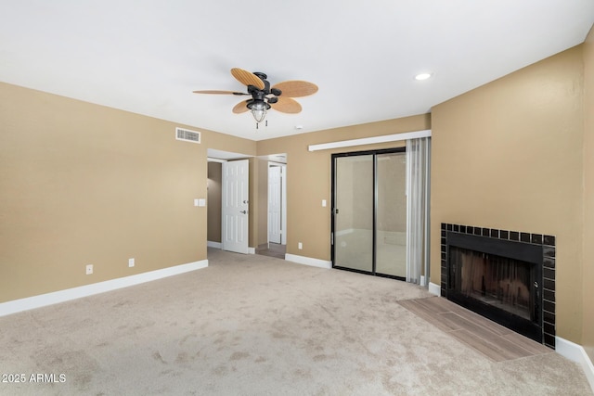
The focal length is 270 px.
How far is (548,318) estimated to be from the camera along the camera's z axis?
2365mm

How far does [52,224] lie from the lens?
327 cm

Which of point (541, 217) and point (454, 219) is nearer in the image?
point (541, 217)

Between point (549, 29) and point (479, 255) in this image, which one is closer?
point (549, 29)

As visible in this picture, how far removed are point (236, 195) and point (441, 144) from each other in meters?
4.22

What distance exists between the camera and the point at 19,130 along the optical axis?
9.96ft

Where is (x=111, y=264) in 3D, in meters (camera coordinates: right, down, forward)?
(-2.58, 0.93, 3.78)

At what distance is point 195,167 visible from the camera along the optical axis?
190 inches

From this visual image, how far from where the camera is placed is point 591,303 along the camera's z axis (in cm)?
202

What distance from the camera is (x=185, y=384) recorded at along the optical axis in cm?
187

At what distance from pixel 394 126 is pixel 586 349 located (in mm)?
3207

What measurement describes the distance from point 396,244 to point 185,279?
11.1 ft

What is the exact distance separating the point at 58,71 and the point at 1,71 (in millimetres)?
570

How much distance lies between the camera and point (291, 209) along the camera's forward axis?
548 cm

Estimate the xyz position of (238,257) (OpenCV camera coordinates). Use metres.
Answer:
(-1.25, 1.26, 5.73)

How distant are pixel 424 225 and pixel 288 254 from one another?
106 inches

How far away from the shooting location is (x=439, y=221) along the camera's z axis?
3615 mm

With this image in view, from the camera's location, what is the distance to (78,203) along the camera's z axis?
3.47 m

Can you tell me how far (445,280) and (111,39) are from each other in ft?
14.1

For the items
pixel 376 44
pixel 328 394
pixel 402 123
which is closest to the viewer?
pixel 328 394

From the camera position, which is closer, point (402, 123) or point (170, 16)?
point (170, 16)

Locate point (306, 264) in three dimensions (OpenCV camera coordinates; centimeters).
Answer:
(19, 129, 523)

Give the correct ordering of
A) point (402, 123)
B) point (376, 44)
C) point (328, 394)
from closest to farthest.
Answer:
point (328, 394) < point (376, 44) < point (402, 123)
